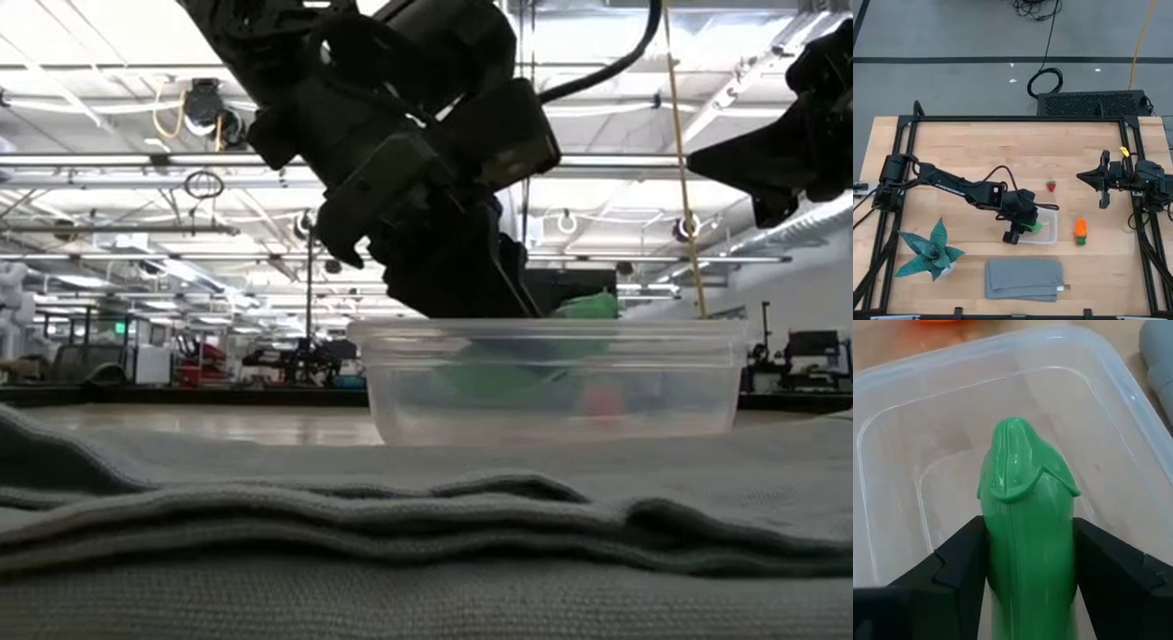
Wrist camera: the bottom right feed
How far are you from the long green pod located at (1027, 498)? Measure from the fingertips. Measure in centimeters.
3 cm

